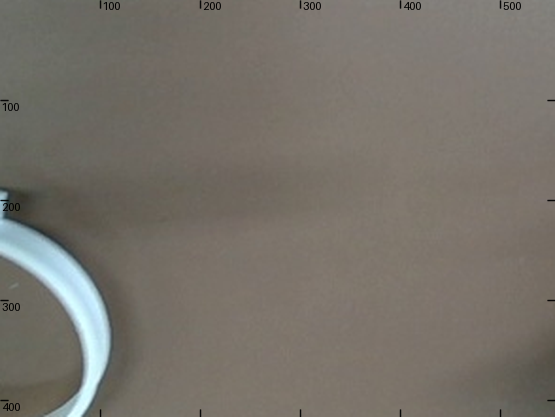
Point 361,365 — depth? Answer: Estimated at 472mm.
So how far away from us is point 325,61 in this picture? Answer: Close to 398mm.
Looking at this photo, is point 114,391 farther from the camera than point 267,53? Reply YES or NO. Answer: YES
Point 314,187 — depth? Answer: Estimated at 427mm.
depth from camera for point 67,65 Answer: I'd estimate 405mm.
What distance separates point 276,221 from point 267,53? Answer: Around 99mm.
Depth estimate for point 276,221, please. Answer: Around 436mm.
